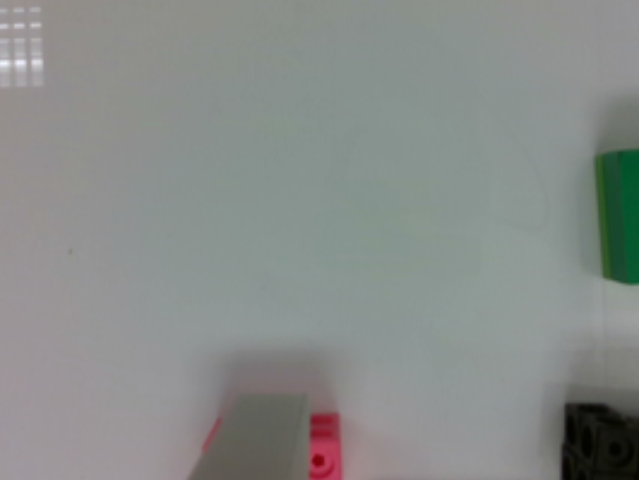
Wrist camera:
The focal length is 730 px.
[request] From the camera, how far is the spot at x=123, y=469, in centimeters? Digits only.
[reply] 35.8
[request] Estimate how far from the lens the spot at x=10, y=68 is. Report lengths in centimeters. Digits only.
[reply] 34.8
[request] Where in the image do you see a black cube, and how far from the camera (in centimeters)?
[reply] x=625, y=466, 31.2cm
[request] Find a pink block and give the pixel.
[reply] x=323, y=466
